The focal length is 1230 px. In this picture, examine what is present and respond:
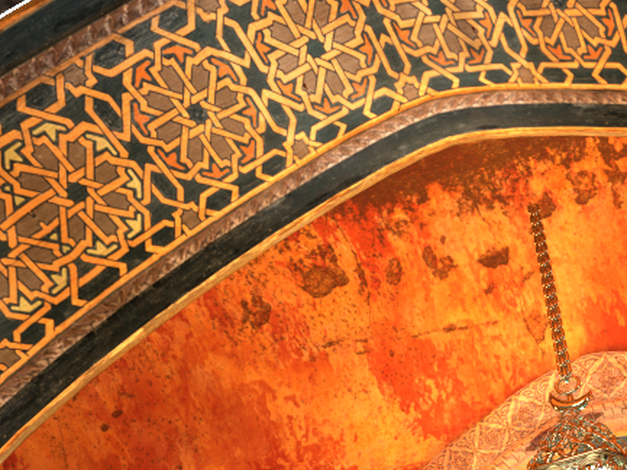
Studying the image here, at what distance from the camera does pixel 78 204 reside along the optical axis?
12.9 feet

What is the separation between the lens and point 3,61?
359 cm

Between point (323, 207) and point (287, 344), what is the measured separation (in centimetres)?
197

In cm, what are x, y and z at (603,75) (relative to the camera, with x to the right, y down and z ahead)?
(87, -51, 383)

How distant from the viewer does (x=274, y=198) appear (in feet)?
13.8

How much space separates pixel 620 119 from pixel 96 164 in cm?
155

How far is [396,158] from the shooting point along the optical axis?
14.1ft

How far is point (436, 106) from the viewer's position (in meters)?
4.17

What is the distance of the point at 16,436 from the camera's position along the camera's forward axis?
4.19 metres

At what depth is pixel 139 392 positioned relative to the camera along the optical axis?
6.37 m

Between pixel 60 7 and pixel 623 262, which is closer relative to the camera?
pixel 60 7

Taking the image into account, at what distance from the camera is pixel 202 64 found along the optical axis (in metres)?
3.83

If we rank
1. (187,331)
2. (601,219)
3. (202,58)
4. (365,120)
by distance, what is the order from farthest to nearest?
(187,331) > (601,219) > (365,120) > (202,58)

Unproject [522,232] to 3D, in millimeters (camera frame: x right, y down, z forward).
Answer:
(938, -22, 5791)

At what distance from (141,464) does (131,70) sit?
3.07 m

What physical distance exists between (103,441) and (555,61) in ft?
11.3

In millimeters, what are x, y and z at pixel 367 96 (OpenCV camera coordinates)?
(164, -439, 4086)

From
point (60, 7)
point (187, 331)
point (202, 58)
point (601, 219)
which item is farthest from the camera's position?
point (187, 331)

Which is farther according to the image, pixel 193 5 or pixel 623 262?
pixel 623 262

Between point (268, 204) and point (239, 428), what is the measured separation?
2287mm

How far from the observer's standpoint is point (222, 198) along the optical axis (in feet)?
13.6

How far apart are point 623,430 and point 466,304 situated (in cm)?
97

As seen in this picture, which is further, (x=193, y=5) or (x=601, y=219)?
(x=601, y=219)
